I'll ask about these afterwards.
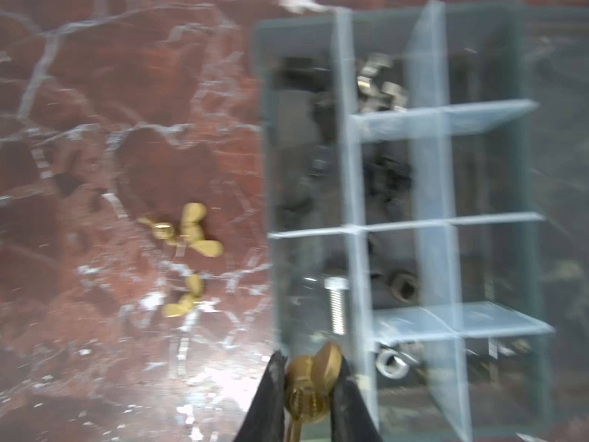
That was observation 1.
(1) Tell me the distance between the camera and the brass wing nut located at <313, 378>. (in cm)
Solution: 7.9 centimetres
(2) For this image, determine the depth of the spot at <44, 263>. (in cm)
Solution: 24.4 centimetres
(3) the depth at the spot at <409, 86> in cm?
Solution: 21.9 centimetres
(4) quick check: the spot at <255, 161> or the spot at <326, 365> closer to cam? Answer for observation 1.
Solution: the spot at <326, 365>
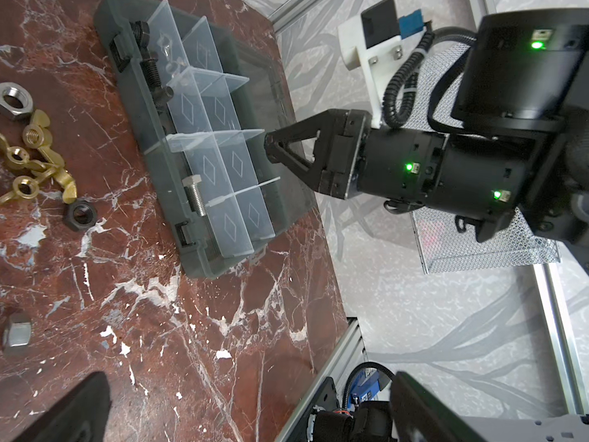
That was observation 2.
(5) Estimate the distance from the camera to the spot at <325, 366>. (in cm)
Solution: 56.2 centimetres
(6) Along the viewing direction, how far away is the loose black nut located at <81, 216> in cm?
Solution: 23.0 centimetres
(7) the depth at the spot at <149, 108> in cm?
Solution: 26.8 centimetres
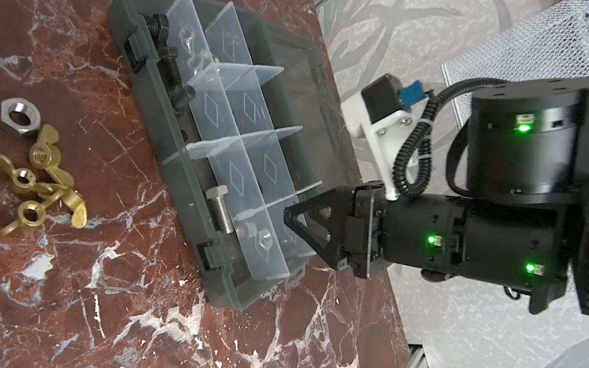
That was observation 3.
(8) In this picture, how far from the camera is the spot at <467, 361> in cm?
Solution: 64.2 centimetres
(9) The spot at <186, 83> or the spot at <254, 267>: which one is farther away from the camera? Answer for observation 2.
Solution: the spot at <254, 267>
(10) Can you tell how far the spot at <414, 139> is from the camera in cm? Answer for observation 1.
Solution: 21.7 centimetres
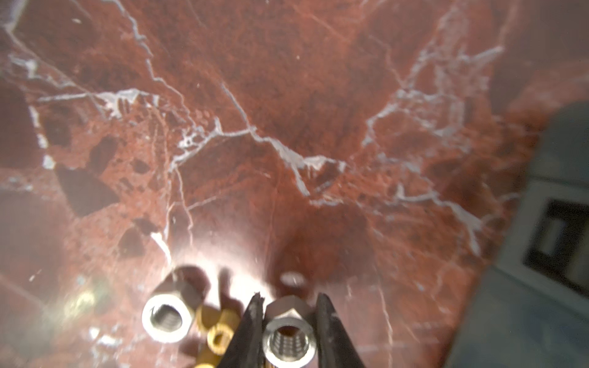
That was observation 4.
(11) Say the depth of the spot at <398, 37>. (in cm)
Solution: 8.7 centimetres
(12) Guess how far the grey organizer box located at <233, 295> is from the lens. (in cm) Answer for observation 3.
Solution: 29.2 centimetres
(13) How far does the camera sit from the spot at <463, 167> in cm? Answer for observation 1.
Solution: 22.2 centimetres
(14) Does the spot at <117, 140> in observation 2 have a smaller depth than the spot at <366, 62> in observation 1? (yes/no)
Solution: no
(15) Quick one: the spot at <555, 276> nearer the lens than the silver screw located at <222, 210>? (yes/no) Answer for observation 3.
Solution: yes
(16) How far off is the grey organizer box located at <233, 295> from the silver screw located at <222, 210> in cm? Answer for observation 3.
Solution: 9.3 centimetres
